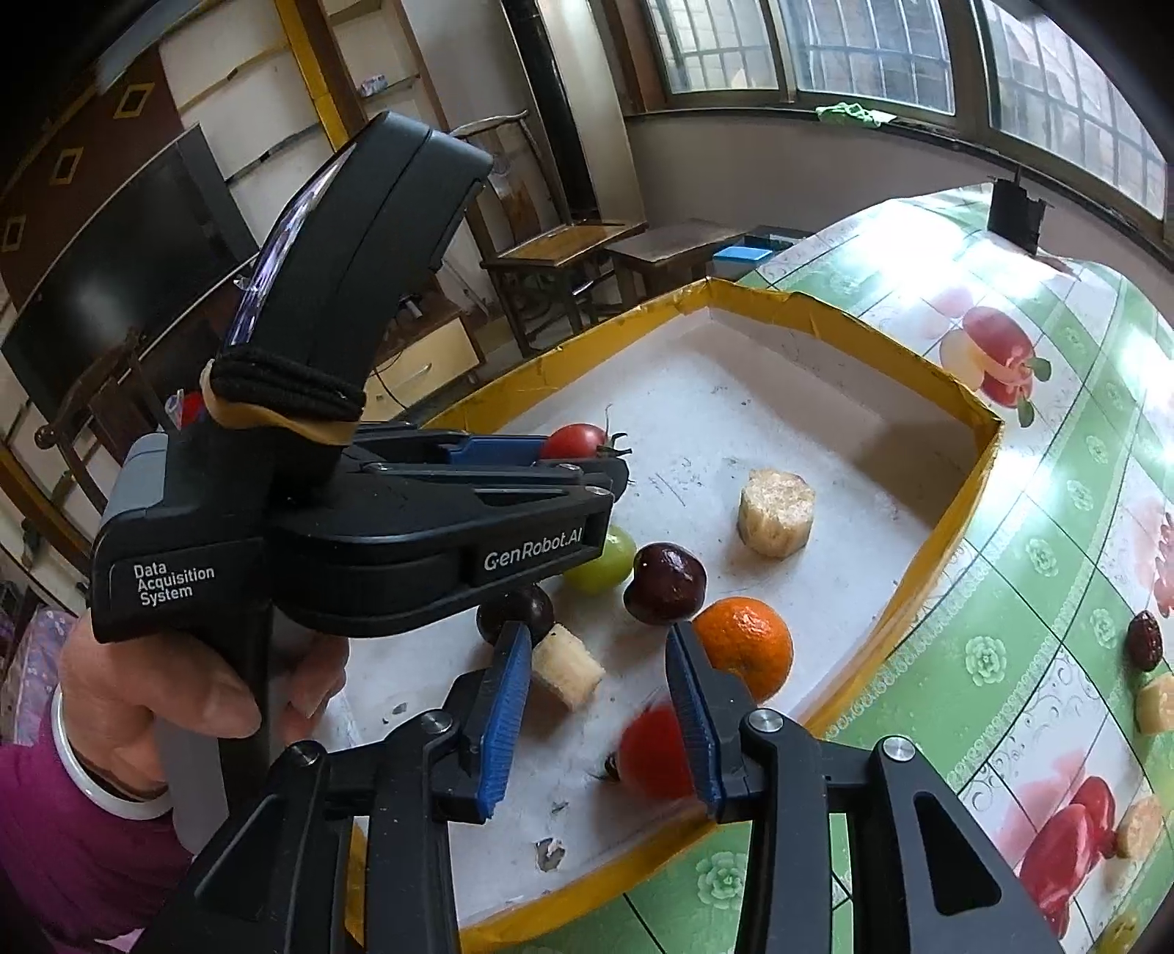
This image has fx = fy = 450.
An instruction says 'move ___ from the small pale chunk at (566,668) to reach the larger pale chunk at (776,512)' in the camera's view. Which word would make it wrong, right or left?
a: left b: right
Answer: a
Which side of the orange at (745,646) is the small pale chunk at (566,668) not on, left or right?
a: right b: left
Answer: a
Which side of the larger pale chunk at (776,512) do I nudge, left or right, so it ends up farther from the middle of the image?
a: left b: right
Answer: a
